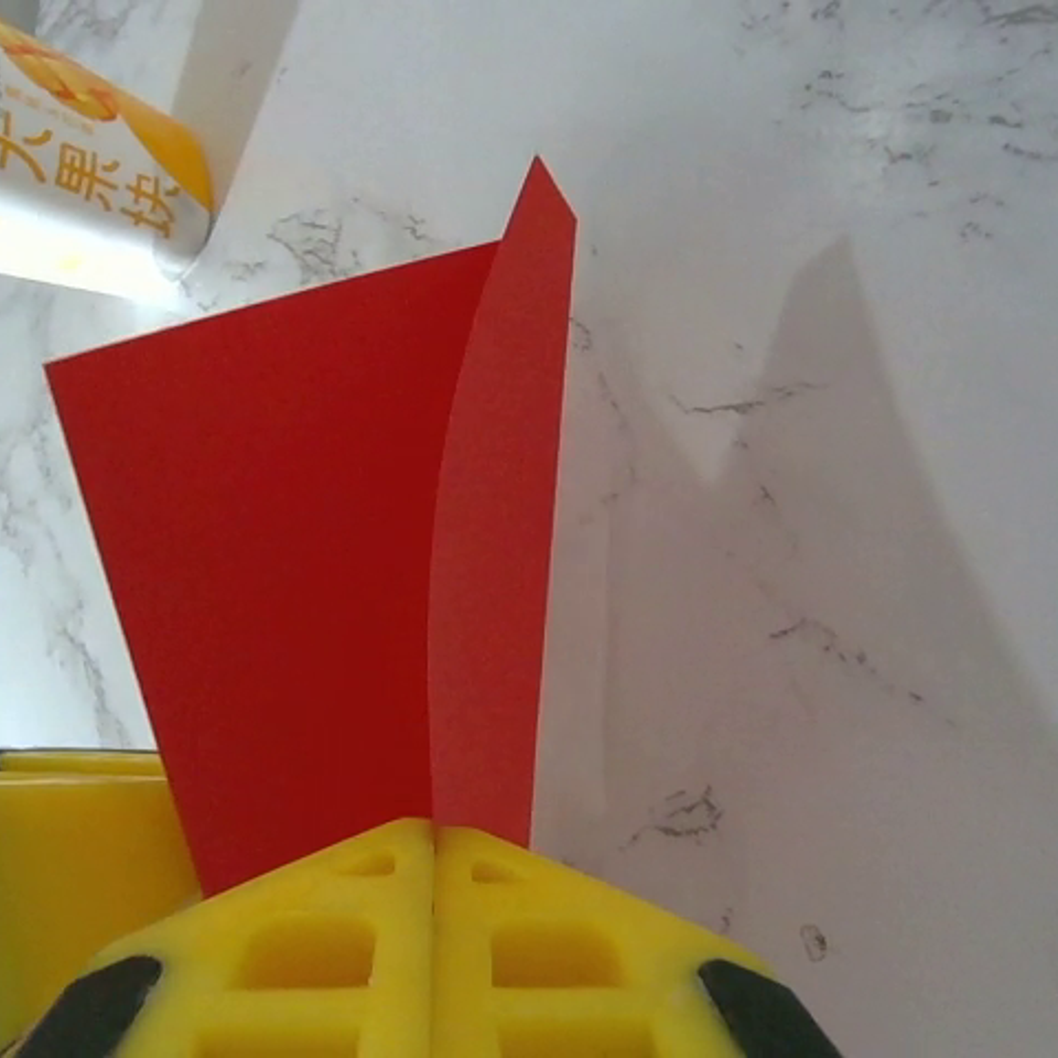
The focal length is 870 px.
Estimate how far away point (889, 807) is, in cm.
12.7
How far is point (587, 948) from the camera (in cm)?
7.0
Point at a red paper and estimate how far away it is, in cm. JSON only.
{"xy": [320, 468], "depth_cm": 13.5}
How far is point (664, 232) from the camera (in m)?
0.16
